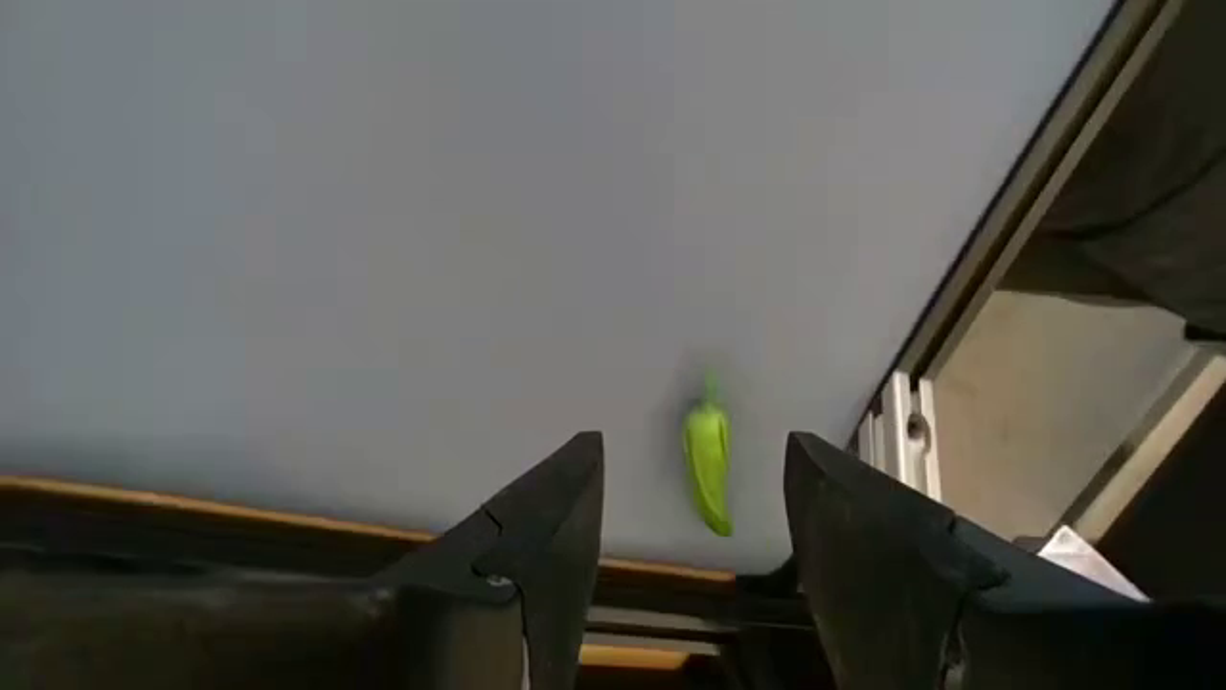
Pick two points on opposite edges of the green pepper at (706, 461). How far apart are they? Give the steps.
Physical span ≈ 5.5 cm
Opposite edges: (705, 378), (708, 526)
Span in pixels = √((708 − 705)² + (526 − 378)²) = 148 px
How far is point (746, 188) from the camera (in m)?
0.183
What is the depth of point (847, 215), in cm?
19.7
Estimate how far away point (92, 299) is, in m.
0.151
